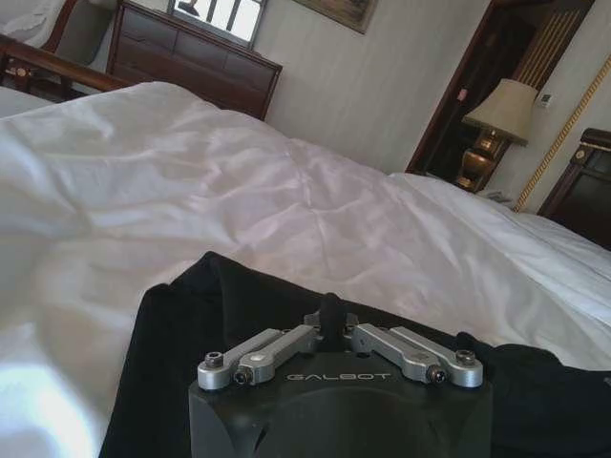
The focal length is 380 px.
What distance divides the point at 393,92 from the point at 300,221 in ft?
10.800

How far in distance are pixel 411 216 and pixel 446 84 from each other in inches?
121.32

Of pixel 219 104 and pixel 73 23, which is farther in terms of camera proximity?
pixel 219 104

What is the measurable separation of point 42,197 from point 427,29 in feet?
12.128

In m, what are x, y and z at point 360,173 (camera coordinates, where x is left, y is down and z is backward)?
(-0.182, -0.209, -1.282)

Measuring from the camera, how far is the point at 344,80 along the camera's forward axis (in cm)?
339.4

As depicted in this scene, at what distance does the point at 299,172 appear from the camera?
0.912 m

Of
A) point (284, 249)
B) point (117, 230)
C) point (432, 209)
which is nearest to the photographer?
point (117, 230)

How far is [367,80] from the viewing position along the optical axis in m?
3.428

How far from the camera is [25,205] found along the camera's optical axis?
0.339 meters

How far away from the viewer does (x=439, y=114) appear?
3.539 meters

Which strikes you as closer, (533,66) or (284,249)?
(284,249)

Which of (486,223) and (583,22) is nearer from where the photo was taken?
(486,223)

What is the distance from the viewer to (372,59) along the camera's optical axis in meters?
3.355

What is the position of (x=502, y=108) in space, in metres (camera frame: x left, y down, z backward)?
(-1.203, -0.778, -2.299)

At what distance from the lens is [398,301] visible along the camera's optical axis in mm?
506

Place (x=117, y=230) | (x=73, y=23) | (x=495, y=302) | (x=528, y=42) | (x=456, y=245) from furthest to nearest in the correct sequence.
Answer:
(x=528, y=42) > (x=73, y=23) > (x=456, y=245) > (x=495, y=302) > (x=117, y=230)

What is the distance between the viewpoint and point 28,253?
30.4 centimetres

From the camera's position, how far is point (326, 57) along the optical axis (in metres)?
3.289

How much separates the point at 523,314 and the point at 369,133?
3184 millimetres

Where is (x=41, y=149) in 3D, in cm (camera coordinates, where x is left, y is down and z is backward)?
(30.4, -9.8, -42.8)

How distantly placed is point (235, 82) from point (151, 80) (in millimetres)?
596

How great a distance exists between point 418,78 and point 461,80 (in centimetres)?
38.2
